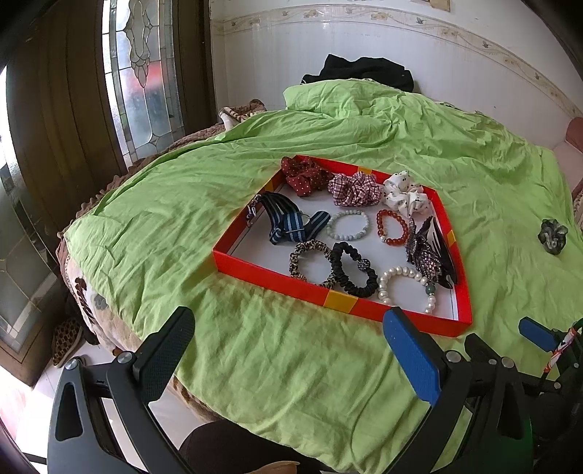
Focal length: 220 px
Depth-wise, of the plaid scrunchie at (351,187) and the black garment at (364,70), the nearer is the plaid scrunchie.
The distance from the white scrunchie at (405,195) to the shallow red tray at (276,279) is 221 mm.
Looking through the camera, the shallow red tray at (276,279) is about 193 mm away.
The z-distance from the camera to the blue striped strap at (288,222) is 246 mm.
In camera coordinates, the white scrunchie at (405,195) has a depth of 284 mm.
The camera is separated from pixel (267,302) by 197 mm.
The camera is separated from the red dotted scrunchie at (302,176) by 307 mm.
